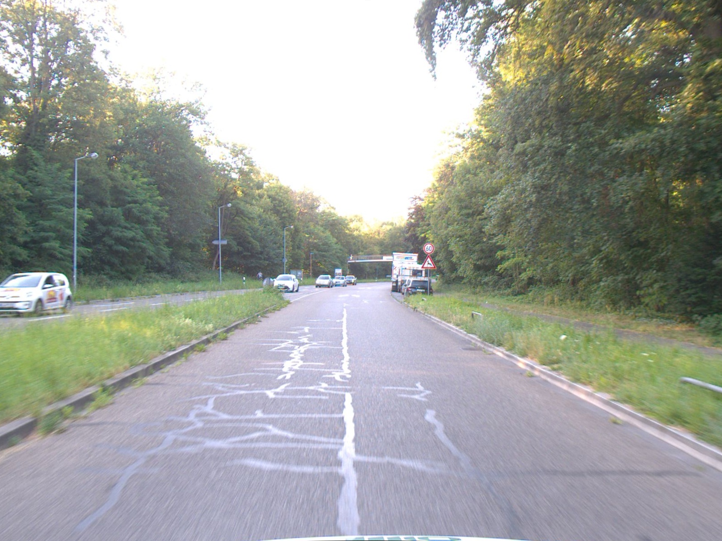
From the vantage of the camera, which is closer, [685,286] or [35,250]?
[685,286]

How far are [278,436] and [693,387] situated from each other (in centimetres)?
412

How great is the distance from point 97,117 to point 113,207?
33.0ft

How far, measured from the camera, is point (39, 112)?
1977 inches

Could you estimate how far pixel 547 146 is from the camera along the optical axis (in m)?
17.2

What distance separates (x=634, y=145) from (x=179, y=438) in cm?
1283

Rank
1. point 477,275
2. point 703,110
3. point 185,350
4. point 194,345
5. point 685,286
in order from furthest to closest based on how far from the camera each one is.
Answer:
point 477,275
point 685,286
point 703,110
point 194,345
point 185,350

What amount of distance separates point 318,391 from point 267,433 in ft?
8.55

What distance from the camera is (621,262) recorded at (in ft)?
84.1

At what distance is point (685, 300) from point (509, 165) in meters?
5.90

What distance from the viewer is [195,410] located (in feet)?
27.3

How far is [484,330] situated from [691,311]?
6735 millimetres

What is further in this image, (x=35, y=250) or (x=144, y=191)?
(x=144, y=191)

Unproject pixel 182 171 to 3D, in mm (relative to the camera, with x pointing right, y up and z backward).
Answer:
(-16425, 8686, -66910)

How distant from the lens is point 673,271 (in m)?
19.9

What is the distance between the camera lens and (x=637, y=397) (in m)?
8.32

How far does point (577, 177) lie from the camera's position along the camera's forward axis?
18188mm

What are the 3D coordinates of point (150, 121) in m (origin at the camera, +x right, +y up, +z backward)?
(-19.05, 12.92, -65.96)

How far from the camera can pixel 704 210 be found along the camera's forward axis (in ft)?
60.7

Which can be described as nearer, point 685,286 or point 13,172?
point 685,286

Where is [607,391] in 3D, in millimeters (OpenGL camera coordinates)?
(3088, -1443, -9137)

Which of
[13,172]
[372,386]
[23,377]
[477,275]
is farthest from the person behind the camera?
[477,275]

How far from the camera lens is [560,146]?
2043cm
